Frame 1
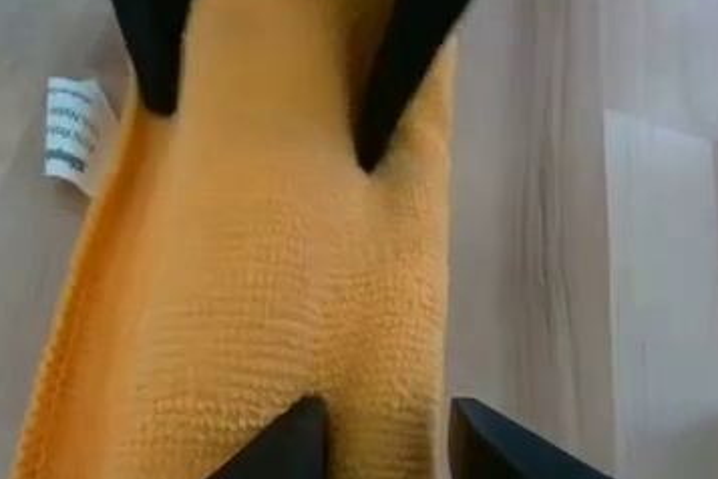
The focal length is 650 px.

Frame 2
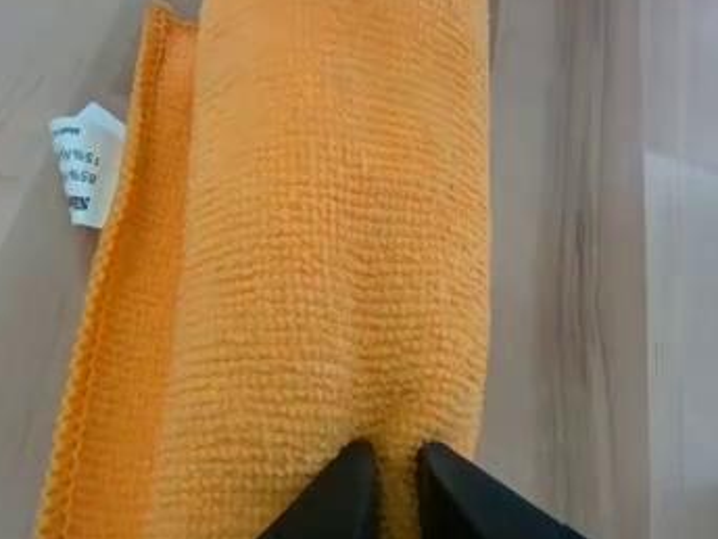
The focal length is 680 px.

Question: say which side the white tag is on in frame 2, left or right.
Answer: left

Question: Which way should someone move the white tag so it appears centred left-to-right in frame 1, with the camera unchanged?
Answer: right

